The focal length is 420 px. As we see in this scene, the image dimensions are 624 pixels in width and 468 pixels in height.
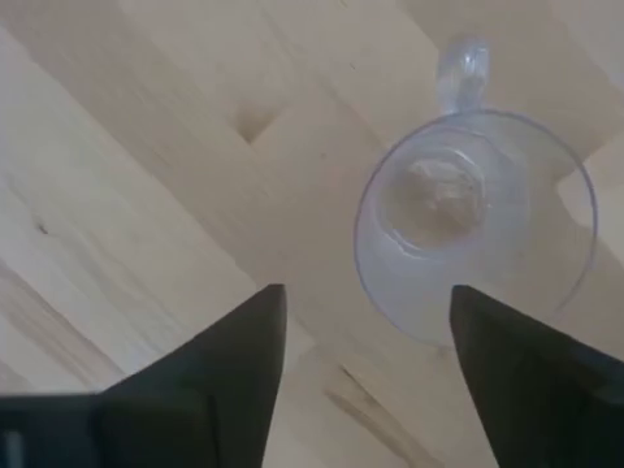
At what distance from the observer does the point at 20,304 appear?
24.3cm

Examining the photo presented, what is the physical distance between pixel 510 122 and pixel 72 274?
9.39 inches

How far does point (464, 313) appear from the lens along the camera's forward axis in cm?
9.6

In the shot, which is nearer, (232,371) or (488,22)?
(232,371)

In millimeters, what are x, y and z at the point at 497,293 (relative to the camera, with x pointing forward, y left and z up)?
(211, -95, -30)

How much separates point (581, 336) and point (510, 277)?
5.0 cm

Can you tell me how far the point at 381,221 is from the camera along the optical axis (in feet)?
0.689

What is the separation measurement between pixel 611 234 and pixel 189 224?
8.32 inches

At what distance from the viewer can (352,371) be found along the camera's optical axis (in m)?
0.228

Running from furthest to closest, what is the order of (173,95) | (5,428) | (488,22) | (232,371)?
(173,95), (488,22), (232,371), (5,428)

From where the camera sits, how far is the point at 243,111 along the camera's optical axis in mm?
207

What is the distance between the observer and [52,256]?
0.770ft

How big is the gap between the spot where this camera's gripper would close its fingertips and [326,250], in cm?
10.9

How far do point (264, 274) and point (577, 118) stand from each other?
170 millimetres

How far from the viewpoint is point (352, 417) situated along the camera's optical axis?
0.234m

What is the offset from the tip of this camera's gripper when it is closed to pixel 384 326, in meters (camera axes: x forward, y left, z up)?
(0.113, -0.021, -0.030)

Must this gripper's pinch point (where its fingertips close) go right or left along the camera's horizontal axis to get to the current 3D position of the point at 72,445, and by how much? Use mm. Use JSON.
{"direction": "left", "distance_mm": 37}

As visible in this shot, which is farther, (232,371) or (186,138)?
(186,138)

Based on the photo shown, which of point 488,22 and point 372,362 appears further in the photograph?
point 372,362

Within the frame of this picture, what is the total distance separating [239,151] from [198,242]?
52 mm

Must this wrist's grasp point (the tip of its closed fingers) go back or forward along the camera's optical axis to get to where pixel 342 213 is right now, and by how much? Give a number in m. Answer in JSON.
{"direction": "forward", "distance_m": 0.103}

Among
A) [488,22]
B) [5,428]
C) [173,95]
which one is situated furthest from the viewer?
[173,95]

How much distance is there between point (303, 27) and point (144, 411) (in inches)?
7.57

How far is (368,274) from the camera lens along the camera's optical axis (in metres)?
0.216

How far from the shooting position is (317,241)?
21.6 cm

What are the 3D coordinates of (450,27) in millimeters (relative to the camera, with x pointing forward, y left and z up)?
(188, -63, 94)

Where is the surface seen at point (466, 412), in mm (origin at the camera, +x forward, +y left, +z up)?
(226, -84, -98)
